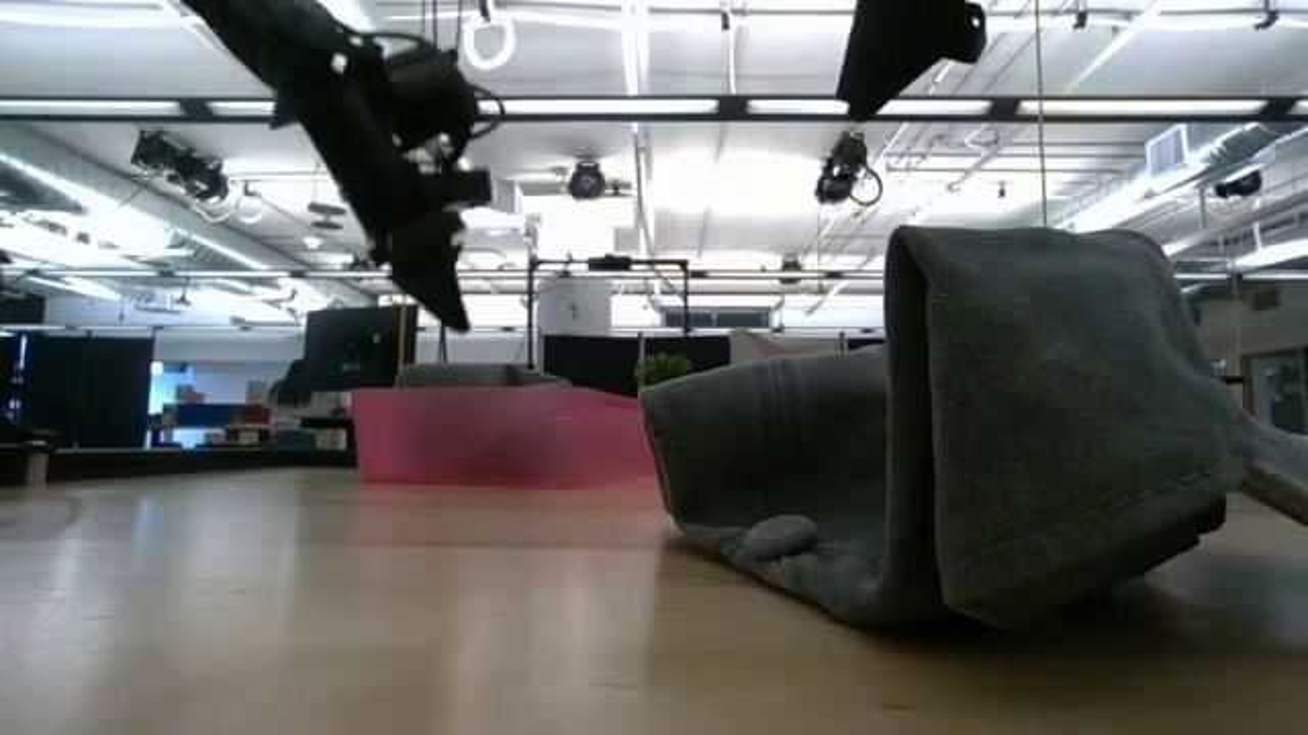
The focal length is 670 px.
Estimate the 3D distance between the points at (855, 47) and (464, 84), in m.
0.34
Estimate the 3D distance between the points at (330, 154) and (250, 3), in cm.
10.9
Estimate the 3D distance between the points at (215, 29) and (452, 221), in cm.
23.2
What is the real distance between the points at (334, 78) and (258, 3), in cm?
8.8
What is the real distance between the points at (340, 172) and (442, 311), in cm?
13.0
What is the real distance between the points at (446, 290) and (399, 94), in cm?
15.7
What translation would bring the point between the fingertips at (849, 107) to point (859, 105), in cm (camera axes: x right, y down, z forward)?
0.8, -0.4, 0.8
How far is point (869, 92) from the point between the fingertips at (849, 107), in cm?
1.8
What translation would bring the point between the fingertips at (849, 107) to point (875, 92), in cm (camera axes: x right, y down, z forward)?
1.6, -1.0, 0.5
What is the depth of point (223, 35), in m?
0.50
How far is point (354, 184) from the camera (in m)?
0.52
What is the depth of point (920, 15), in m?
0.33
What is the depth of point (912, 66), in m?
0.37
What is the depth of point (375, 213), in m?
0.53
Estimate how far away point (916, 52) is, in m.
0.37
